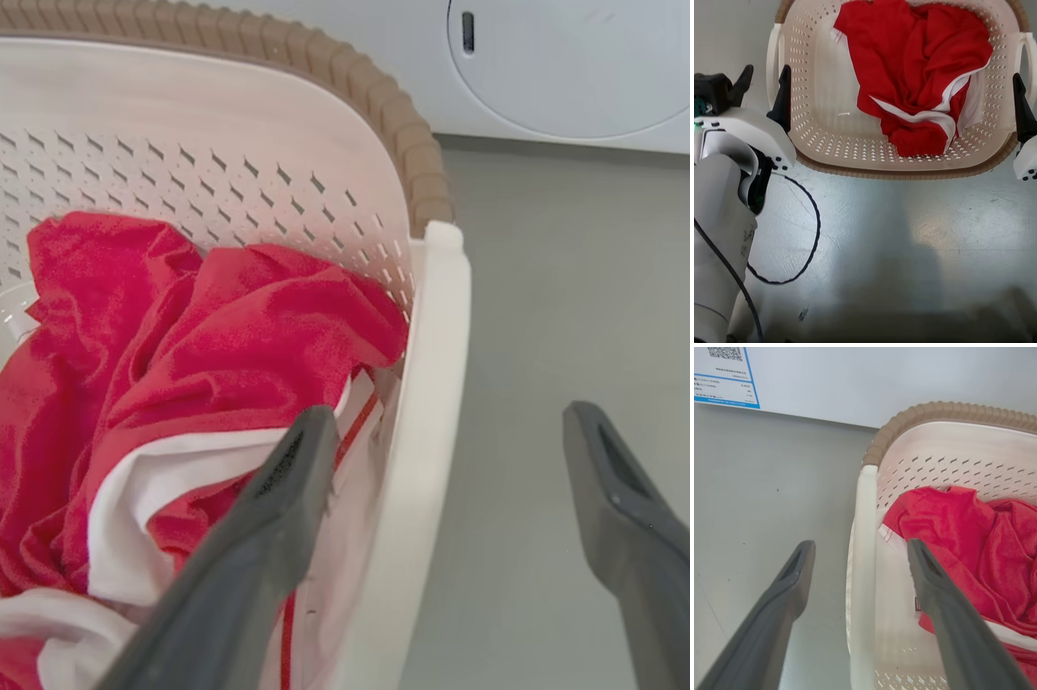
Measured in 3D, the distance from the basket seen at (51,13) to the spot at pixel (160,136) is 0.044 metres.
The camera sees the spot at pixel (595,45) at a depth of 0.252 metres.
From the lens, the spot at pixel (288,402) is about 0.165 metres away.
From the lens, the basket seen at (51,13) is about 0.191 metres away.
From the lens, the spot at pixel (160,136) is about 0.211 metres away.
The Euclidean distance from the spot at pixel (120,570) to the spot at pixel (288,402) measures 0.062 metres.
